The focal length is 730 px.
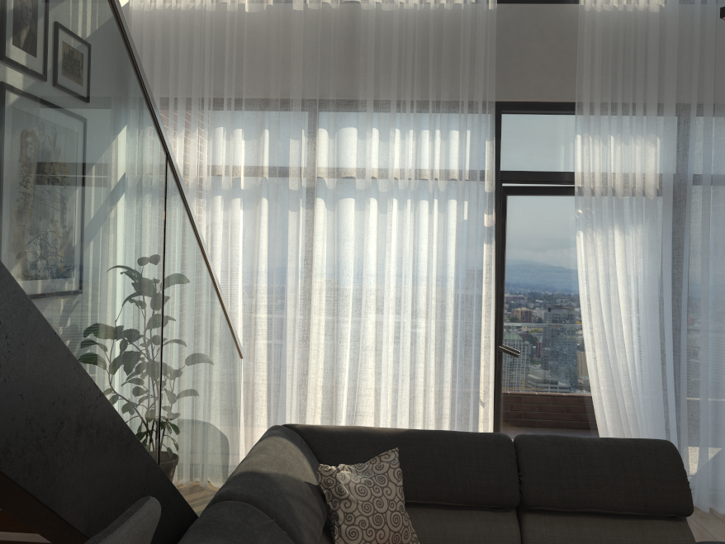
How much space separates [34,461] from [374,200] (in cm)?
351

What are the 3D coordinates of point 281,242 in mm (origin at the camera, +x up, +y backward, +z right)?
(189, -4632, -516)

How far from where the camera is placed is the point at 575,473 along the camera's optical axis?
286 centimetres

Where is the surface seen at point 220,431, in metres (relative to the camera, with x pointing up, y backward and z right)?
(-0.60, -2.76, -0.54)

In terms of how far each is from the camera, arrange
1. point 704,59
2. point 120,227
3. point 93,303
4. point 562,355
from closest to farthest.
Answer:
point 93,303 → point 120,227 → point 704,59 → point 562,355

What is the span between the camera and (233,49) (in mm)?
4488

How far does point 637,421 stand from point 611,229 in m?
1.13

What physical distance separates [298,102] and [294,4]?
0.61 meters

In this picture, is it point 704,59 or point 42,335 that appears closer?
point 42,335

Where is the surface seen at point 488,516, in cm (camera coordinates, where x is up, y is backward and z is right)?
(-94, -284, 48)

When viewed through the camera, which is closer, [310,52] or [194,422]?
[194,422]

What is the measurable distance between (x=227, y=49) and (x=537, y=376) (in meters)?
2.91

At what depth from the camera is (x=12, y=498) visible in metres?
1.27

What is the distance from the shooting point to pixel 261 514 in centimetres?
210

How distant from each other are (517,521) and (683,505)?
62cm

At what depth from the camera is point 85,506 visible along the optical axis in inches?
58.1

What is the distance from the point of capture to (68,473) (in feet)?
4.58

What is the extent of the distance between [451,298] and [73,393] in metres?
3.42

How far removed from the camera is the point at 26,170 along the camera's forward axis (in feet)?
4.21

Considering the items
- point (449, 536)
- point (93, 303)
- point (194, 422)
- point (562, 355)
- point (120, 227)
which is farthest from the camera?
point (562, 355)

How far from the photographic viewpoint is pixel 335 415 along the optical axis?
15.2ft

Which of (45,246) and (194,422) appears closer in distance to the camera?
(45,246)

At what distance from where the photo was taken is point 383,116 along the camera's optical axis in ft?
14.6
